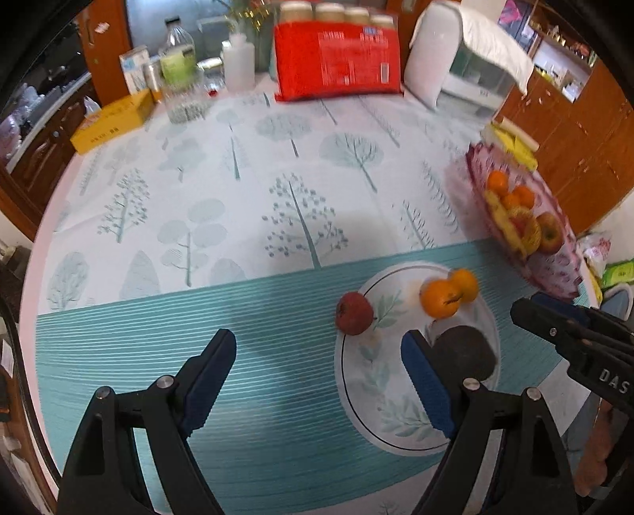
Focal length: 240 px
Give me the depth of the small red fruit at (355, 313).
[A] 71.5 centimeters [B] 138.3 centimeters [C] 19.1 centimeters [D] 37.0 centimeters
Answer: [C] 19.1 centimeters
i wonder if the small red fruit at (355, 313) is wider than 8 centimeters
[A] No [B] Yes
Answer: [A] No
